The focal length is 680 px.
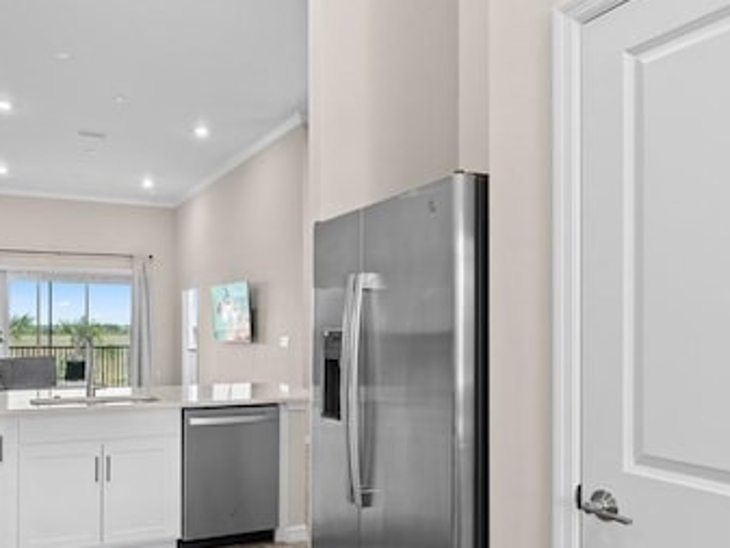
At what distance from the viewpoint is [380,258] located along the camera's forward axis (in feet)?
7.60

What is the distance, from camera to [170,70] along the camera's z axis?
4991 mm

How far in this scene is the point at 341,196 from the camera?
285 centimetres

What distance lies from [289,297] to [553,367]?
440 centimetres

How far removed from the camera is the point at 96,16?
4121mm

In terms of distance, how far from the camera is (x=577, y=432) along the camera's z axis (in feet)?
5.42

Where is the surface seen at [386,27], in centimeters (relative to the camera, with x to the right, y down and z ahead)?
(7, -101, 296)

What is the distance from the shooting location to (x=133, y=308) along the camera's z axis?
30.3ft

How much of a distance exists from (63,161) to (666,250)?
706 cm

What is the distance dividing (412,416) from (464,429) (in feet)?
0.67

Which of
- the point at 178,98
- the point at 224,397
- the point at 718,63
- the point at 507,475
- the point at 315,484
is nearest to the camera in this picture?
the point at 718,63

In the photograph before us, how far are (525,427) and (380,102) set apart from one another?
5.30 feet

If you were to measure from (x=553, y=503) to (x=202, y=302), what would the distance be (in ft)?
23.0

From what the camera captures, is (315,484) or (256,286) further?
(256,286)

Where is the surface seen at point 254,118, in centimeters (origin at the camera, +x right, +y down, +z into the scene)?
(-99, -136, 608)

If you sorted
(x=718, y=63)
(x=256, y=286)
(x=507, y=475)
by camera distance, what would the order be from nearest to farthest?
(x=718, y=63) < (x=507, y=475) < (x=256, y=286)

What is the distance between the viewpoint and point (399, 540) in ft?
7.06

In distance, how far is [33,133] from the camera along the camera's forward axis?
625 cm

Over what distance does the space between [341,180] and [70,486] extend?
218 centimetres

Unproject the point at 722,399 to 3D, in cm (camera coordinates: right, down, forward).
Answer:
(67, 24, 139)

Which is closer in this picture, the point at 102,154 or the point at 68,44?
the point at 68,44

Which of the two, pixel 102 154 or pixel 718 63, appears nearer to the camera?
pixel 718 63

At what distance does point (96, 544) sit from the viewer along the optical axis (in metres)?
3.46
